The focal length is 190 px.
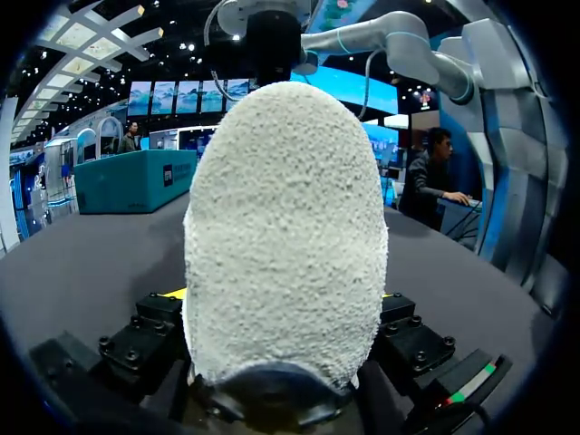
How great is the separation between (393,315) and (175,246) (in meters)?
0.255

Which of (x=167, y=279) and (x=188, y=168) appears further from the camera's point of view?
(x=188, y=168)

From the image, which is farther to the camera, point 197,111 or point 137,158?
point 197,111

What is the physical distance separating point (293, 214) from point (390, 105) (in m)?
3.400

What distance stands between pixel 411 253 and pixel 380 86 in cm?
323.8

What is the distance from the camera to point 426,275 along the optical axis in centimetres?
17.4

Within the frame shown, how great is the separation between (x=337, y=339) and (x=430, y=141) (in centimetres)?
169.7

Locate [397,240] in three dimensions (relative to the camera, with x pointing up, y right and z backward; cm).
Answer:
(-3.8, 18.4, -27.1)

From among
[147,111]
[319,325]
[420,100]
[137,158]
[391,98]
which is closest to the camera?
[319,325]

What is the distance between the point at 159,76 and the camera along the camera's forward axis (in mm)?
3368

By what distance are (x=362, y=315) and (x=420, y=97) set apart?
16.133 ft

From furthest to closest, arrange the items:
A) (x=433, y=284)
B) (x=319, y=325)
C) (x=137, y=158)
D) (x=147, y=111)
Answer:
(x=147, y=111) > (x=137, y=158) > (x=433, y=284) > (x=319, y=325)

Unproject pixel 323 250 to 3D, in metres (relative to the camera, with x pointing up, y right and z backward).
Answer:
(-0.009, 0.011, -0.053)

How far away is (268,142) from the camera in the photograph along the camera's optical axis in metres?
0.055

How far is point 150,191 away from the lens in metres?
0.346

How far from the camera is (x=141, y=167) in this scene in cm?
31.6

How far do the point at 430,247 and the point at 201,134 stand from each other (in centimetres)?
520.8

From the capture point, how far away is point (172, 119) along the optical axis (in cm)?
402.2

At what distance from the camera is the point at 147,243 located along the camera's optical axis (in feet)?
0.744

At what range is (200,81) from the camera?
3.818 meters

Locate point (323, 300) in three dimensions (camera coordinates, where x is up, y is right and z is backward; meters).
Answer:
(-0.024, 0.011, -0.050)

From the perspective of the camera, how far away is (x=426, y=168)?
1135mm
